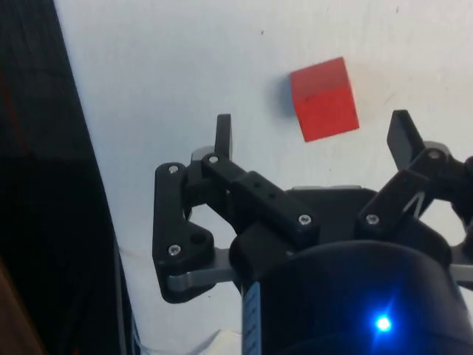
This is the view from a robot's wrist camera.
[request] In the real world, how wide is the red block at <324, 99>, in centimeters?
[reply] About 4.9cm
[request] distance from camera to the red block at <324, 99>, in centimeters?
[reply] About 38.0cm
